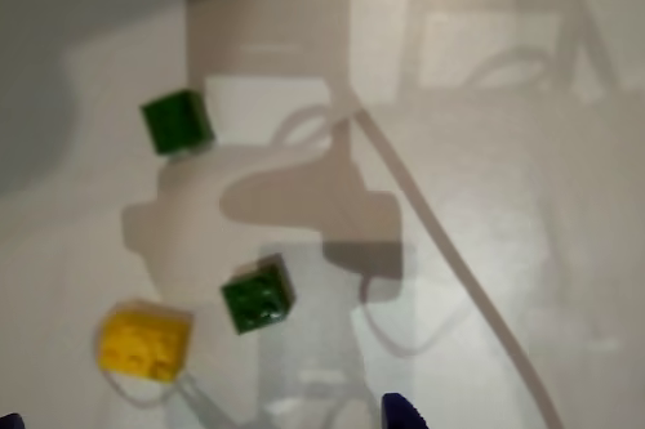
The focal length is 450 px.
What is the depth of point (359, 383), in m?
0.148
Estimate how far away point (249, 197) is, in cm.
14.7
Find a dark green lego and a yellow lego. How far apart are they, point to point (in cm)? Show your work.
Dark green lego: at (176, 117), depth ≈ 13.9 cm
Yellow lego: at (145, 338), depth ≈ 14.7 cm
Gap across the image ≈ 7.2 cm
Depth gap = 14.7 - 13.9 = 0.8 cm
Straight-line distance = √(gap across the image² + depth gap²) = √(7.2² + 0.8²) = 7.2 cm
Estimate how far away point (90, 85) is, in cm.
14.9
